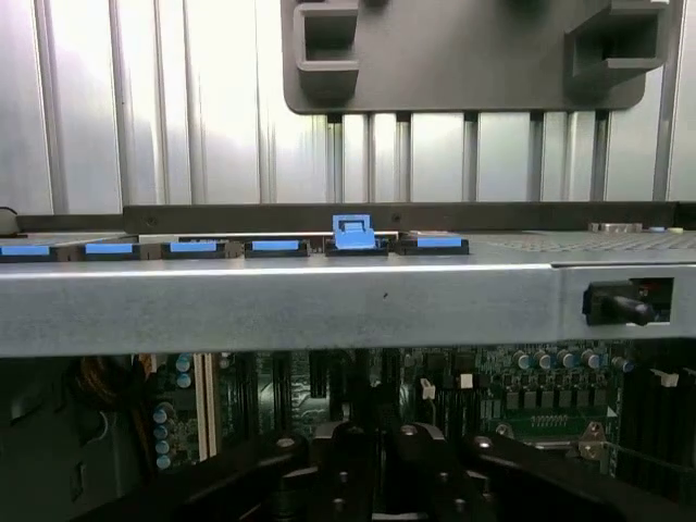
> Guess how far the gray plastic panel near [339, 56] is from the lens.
23.3 centimetres
